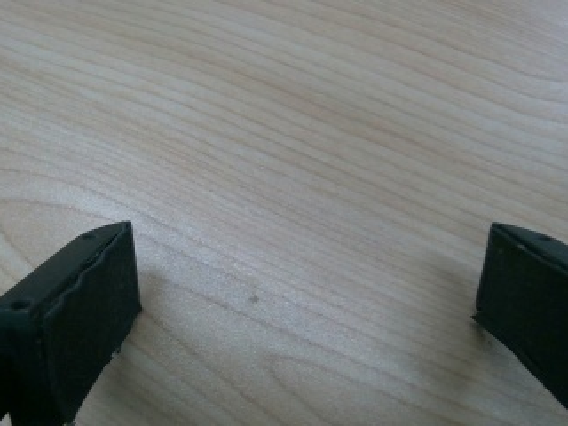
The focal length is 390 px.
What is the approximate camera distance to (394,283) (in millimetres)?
104

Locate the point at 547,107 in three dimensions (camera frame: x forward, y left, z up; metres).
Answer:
(0.133, -0.089, 0.036)

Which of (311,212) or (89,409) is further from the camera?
(311,212)

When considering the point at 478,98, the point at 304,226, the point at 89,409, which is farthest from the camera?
the point at 478,98

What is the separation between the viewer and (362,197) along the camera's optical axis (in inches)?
4.49

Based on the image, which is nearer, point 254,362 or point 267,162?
point 254,362

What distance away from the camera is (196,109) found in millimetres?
125

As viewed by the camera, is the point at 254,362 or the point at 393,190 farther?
the point at 393,190

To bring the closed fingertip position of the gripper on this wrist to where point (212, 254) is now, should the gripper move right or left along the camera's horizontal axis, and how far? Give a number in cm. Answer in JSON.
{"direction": "left", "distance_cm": 2.5}

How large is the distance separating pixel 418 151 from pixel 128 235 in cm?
8.9

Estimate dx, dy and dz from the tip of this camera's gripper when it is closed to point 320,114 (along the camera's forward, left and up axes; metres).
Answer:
(0.014, -0.006, 0.039)

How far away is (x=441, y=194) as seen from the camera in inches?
4.57

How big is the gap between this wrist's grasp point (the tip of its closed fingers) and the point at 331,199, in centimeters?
1.3

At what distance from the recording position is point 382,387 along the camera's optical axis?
0.092 meters

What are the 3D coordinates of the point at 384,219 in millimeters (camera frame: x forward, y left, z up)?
(112, -29, -2)

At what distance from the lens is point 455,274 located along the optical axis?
0.347 feet

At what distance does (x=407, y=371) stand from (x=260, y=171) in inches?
2.64

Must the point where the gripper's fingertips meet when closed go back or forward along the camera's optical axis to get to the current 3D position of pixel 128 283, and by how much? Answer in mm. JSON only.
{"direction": "back", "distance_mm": 32}

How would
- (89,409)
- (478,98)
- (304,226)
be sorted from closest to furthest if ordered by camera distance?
(89,409) < (304,226) < (478,98)

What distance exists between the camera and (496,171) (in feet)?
0.395

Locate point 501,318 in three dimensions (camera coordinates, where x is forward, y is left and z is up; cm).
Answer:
(8.1, -4.5, -2.2)

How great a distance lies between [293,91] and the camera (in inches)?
5.13

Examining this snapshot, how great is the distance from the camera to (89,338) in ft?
0.216

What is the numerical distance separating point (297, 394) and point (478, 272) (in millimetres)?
58

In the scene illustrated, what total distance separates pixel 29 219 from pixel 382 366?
0.103 metres

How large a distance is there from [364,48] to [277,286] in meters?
0.093

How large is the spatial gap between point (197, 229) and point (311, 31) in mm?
88
